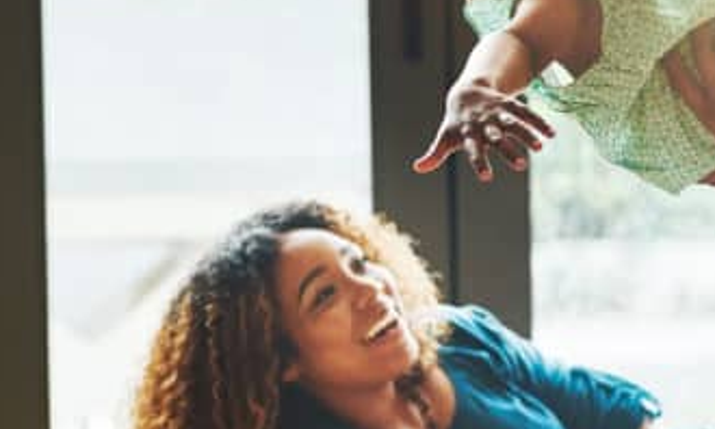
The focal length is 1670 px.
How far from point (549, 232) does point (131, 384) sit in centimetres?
85

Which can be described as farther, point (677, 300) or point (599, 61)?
point (677, 300)

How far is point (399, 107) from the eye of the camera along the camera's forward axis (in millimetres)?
2545

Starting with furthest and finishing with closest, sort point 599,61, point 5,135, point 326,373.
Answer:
1. point 5,135
2. point 326,373
3. point 599,61

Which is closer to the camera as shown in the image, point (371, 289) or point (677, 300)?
point (371, 289)

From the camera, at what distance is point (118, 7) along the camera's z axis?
8.59 feet

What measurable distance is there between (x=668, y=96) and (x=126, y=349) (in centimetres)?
132

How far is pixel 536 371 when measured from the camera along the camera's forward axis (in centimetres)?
204

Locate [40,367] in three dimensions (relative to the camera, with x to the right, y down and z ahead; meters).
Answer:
(-0.48, 0.23, 2.54)

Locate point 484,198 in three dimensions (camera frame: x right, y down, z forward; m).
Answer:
(0.19, -0.02, 2.55)

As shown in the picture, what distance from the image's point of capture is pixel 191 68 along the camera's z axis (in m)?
2.64

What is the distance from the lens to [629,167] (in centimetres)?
163

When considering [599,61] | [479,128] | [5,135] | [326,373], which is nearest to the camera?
[479,128]

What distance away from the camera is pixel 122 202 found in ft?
8.60

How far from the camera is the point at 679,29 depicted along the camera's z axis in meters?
1.46

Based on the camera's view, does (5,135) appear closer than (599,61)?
No

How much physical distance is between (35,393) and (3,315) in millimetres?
128

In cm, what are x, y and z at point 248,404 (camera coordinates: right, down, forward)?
(-12, 21, 187)

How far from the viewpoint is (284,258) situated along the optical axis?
6.32 ft

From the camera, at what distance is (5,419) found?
2531mm

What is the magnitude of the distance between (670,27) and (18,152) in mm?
1338

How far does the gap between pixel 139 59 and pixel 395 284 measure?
786 mm

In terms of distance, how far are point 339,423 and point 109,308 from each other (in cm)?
81
